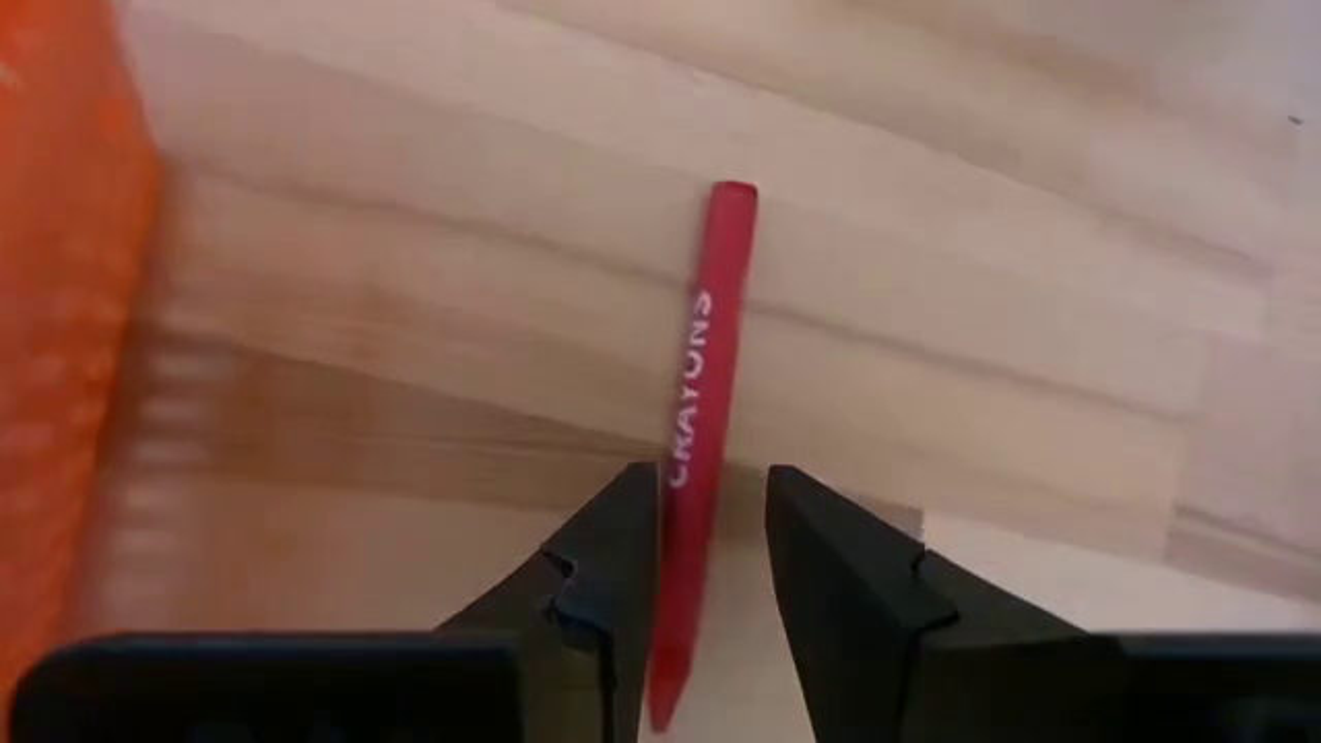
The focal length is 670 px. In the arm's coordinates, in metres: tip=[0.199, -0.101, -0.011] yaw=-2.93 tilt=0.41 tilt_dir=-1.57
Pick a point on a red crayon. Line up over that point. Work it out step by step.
Red crayon: at (711, 339)
Where the gripper would land: (720, 488)
Gap right in the image ≈ -0.002 m
Gap up in the image ≈ 0.025 m
Image right, in the arm's axes = (cos(yaw), sin(yaw)) = (cos(-2.93), sin(-2.93)) = (-0.978, -0.210)
Image up, in the arm's axes = (-sin(yaw), cos(yaw)) = (0.210, -0.978)
Move = gap right × image right + gap up × image up = -0.002 × (-0.978, -0.210) + 0.025 × (0.210, -0.978) = (0.007, -0.024) m
Goal = tip + move = (0.199, -0.101) + (0.007, -0.024) = (0.206, -0.125) m
Distance to move = √(0.007² + (-0.024)²) = 0.025 m
Already lined up (within 0.02 m)? 0.025 ≥ 0.02, so no
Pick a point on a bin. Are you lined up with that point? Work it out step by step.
Bin: at (60, 310)
Where the gripper would land: (720, 488)
Gap right in the image ≈ -0.087 m
Gap up in the image ≈ 0.025 m
Image right, in the arm's axes = (cos(yaw), sin(yaw)) = (cos(-2.93), sin(-2.93)) = (-0.978, -0.210)
Image up, in the arm's axes = (-sin(yaw), cos(yaw)) = (0.210, -0.978)
Move = gap right × image right + gap up × image up = -0.087 × (-0.978, -0.210) + 0.025 × (0.210, -0.978) = (0.090, -0.006) m
Goal = tip + move = (0.199, -0.101) + (0.090, -0.006) = (0.289, -0.107) m
Distance to move = √(0.090² + (-0.006)²) = 0.090 m
Lined up (within 0.02 m)? 0.090 ≥ 0.02, so no
